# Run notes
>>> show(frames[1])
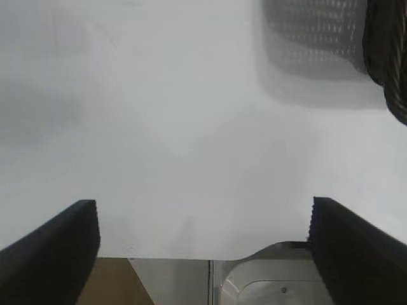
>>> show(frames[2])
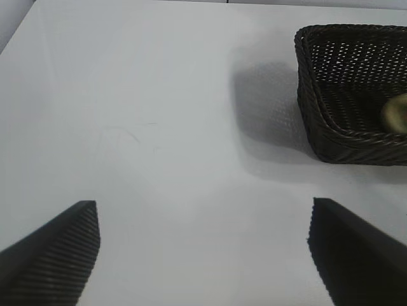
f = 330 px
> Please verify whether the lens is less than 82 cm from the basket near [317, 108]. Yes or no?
Yes.
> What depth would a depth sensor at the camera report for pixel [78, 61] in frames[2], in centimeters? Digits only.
46.1
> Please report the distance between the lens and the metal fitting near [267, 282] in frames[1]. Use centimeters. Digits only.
27.2
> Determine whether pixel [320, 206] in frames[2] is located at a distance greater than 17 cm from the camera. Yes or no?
No.
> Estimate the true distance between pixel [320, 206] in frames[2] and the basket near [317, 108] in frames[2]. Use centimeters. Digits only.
25.1
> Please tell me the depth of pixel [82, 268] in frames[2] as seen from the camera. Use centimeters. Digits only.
10.7
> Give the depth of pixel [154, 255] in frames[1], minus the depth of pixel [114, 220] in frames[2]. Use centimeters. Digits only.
-4.7
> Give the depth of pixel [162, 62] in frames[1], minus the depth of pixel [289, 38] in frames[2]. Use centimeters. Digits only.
-26.6
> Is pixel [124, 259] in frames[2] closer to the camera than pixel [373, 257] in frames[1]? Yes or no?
No.
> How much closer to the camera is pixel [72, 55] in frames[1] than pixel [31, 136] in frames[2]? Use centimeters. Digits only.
11.2
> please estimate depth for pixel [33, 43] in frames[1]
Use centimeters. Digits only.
25.9
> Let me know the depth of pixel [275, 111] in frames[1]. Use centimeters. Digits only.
27.4
